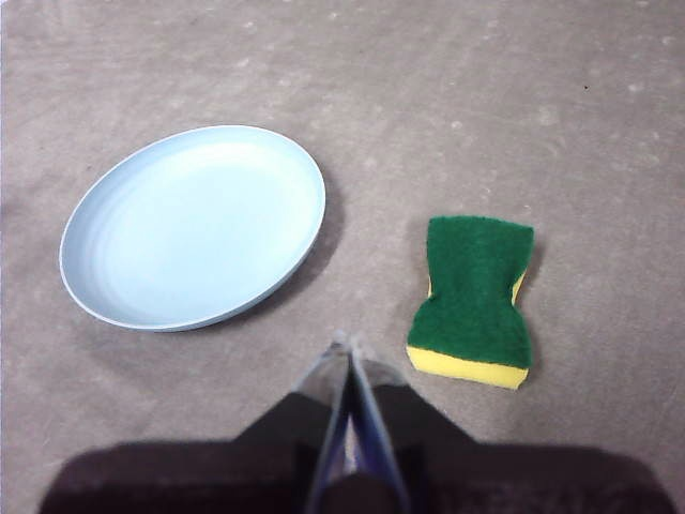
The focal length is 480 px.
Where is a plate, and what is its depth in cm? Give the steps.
Location: (194, 229)
Edge pixels: (63, 281), (321, 178)
Size in the image = √((321 − 63)² + (281 − 178)²) = 278 px
Physical size ≈ 20.2 cm
Distance = focal length × physical size ÷ size in the image = 480 × 20.2 ÷ 278 = 34.9 cm
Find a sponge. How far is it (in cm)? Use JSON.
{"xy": [467, 334], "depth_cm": 27.0}
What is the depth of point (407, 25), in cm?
53.5
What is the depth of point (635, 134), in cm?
39.1
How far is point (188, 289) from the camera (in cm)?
34.7
